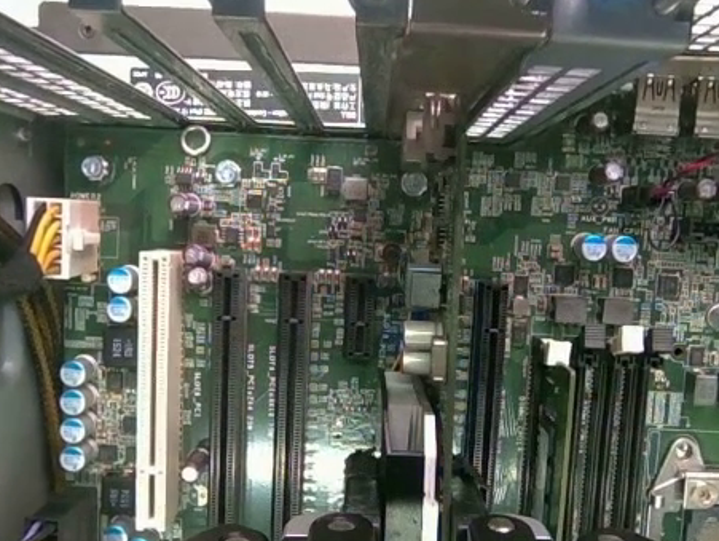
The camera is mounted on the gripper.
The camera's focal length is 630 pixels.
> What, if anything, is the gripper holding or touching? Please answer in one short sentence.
It is not clear from the photo whether the gripper is holding or touching anything.
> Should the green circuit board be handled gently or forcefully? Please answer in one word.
Gently
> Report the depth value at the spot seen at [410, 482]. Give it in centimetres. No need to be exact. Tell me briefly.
13 cm from the camera.
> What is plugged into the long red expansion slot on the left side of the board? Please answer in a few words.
Nothing; that slot is white.
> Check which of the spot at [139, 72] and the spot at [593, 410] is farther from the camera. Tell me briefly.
That's the spot at [593, 410].
